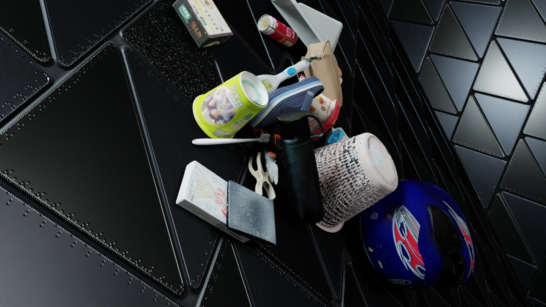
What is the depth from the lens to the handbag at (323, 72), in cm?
115.5
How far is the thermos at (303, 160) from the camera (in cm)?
81.6
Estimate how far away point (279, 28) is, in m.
1.161
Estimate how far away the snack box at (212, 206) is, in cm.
70.0
